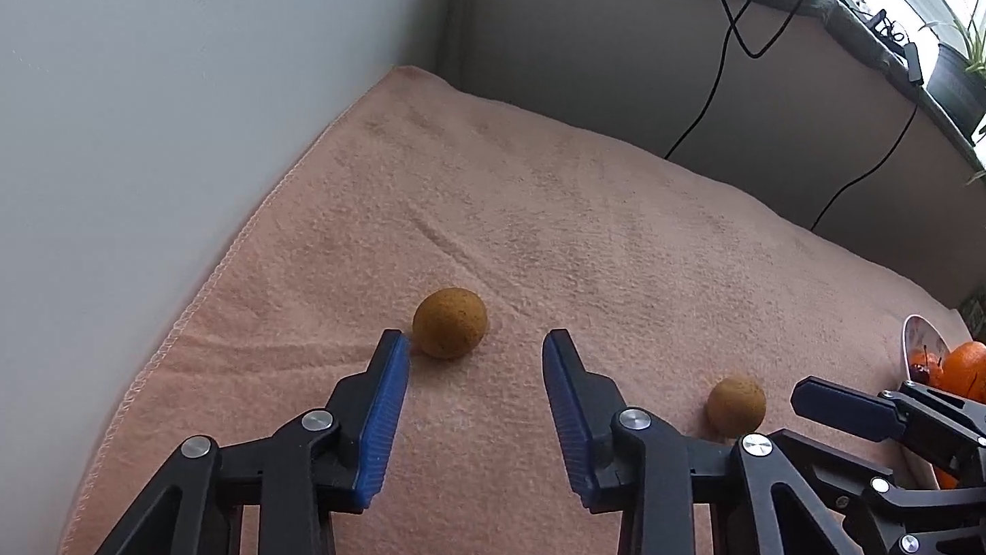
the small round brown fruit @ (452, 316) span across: 26 mm
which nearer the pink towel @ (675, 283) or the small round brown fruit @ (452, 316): The small round brown fruit
